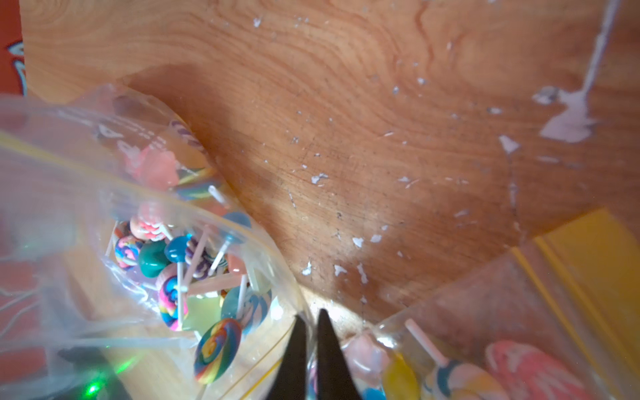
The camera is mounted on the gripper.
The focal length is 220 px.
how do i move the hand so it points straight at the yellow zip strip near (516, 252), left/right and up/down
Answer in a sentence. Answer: Along its own axes, the gripper should go toward the yellow zip strip near (516, 252) by 6.7 centimeters to the right and 3.9 centimeters up.
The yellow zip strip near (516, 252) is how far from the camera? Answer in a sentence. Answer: The yellow zip strip near (516, 252) has a depth from the camera of 7.4 centimeters.
